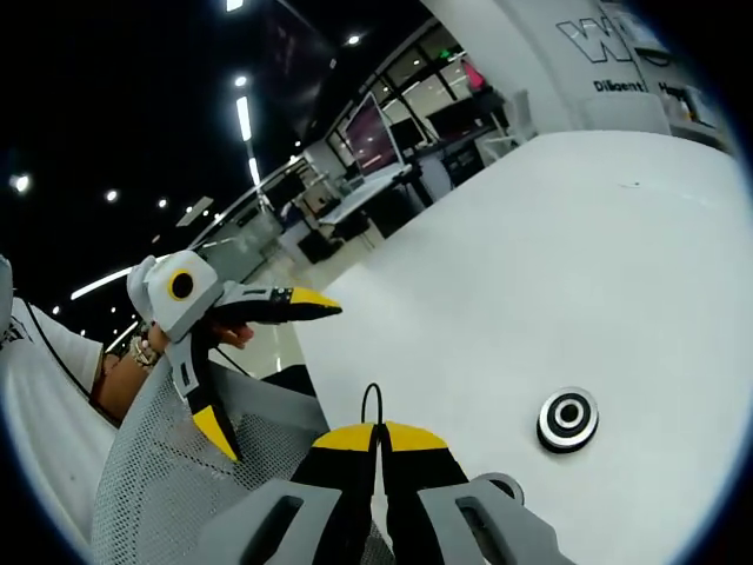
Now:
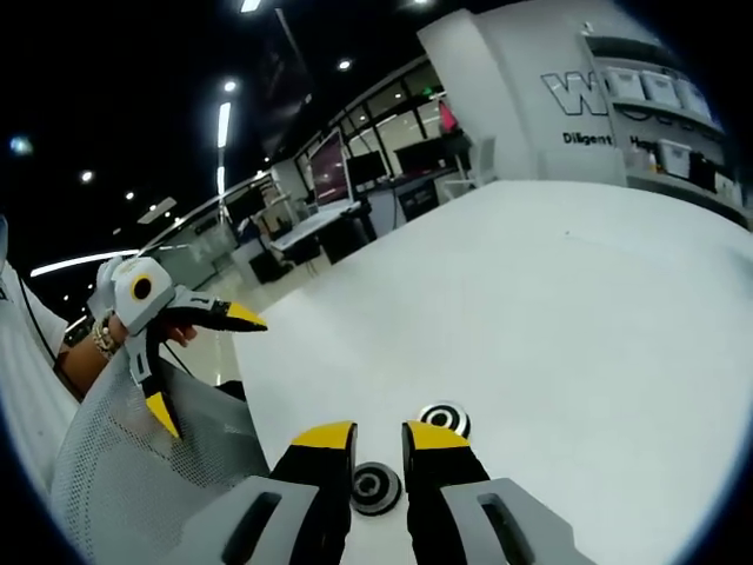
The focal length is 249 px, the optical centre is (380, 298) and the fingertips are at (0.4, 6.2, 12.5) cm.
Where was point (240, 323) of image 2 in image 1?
[308, 309]
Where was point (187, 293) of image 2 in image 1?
[238, 288]
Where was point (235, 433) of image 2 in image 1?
[306, 433]
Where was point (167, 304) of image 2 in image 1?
[215, 302]
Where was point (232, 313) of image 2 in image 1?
[296, 299]
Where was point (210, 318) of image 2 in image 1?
[270, 309]
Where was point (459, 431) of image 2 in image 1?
[590, 426]
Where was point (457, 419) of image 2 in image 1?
[588, 412]
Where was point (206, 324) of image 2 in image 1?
[264, 318]
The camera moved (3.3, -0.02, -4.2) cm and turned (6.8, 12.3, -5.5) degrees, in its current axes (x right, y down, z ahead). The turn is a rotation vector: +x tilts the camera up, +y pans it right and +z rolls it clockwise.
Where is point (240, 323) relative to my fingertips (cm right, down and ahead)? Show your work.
Same point in image 1: (308, 309)
Lens distortion: too large to triangulate
Estimated depth: about 23.2 cm
Right of the camera: about -14.6 cm
Down from the camera: about 2.6 cm
From the fingertips = (right, down, depth) - fingertips = (-14.6, 2.6, 23.2) - (0.4, 6.2, 12.5) = (-15.0, -3.6, 10.7) cm
Would closing now pinch that exact spot? no
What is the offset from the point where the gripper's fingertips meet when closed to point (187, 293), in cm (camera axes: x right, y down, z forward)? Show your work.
Same point in image 1: (238, 288)
Lens distortion: too large to triangulate
Estimated depth: about 22.5 cm
Right of the camera: about -22.2 cm
Down from the camera: about -0.6 cm
From the fingertips = (right, down, depth) - fingertips = (-22.2, -0.6, 22.5) - (0.4, 6.2, 12.5) = (-22.6, -6.8, 10.0) cm
Would closing now pinch that exact spot? no
